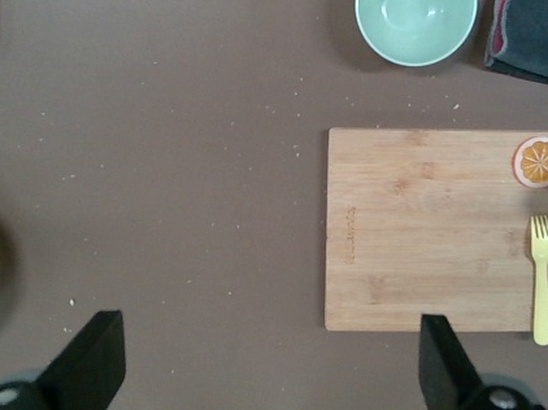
[request] Am I to the right of the wooden cutting board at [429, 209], meaning I should slide left?
[reply] no
[request] In the direction the fingers point, how far is the wooden cutting board ahead of the jaws? (Unit: cm) A rough figure will do. Reply in plain English.
[reply] 39cm from the fingertips.
